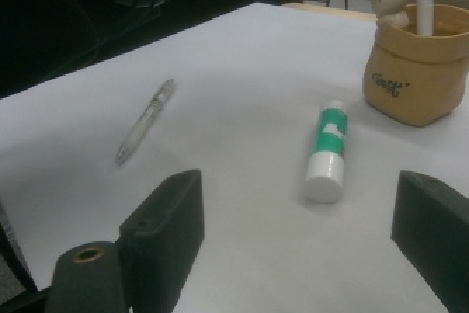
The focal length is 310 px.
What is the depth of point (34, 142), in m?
0.304
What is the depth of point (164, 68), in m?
0.408
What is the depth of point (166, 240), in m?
0.069
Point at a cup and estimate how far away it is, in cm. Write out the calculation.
Location: (423, 63)
Opposite edges: (373, 48), (465, 75)
Size in the image = √((465 - 373)² + (75 - 48)²) = 96 px
Actual size ≈ 7.4 cm
Depth = focal length · actual size / size in the image = 310 · 7.4 / 96 = 23.9 cm
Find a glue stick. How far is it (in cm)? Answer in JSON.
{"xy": [329, 149], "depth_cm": 21.2}
